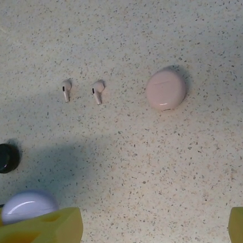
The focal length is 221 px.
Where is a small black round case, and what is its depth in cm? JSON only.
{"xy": [4, 157], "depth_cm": 34.7}
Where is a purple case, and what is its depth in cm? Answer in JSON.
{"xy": [28, 205], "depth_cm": 20.2}
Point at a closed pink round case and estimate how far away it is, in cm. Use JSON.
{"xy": [166, 89], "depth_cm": 25.7}
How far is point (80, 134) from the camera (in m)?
0.32
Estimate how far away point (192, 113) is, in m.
0.26
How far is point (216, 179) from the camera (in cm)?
24.3
